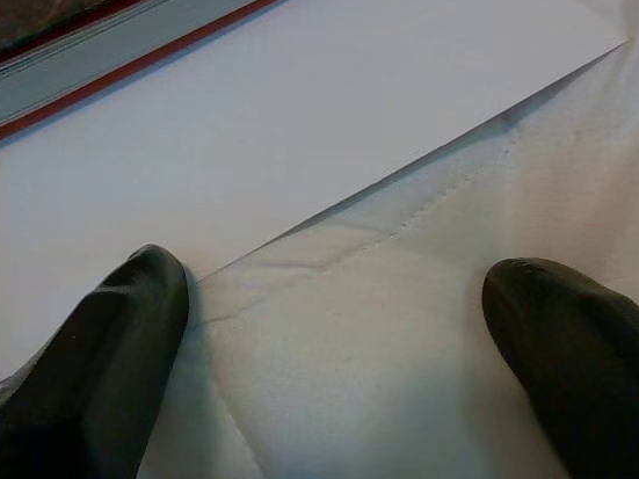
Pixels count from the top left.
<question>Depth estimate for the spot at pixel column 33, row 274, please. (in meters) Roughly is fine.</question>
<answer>Approximately 0.10 meters.</answer>
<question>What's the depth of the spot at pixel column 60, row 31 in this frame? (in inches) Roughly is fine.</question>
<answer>Approximately 4 inches.</answer>
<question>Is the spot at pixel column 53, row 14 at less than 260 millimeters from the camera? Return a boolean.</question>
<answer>True</answer>
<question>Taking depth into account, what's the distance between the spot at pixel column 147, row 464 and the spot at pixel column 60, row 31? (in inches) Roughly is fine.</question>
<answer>Approximately 4 inches.</answer>
